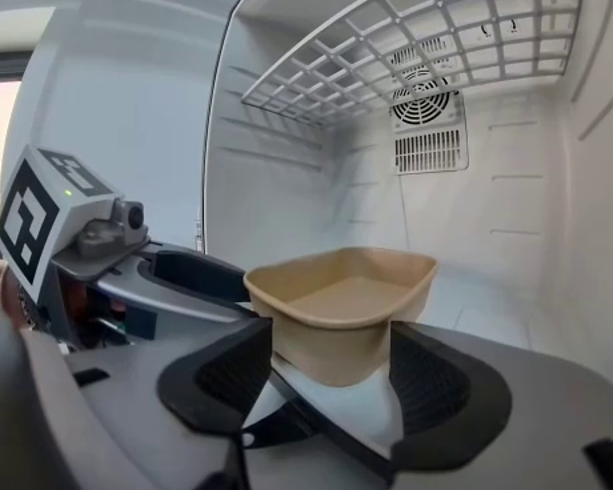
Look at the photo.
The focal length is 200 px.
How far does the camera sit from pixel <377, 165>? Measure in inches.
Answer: 10.8
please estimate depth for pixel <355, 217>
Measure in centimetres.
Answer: 32.0
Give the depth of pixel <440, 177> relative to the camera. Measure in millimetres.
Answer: 209
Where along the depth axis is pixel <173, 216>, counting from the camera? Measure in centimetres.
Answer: 67.2
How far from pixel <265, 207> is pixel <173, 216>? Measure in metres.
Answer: 0.575
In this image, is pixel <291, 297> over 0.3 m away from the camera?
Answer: nope
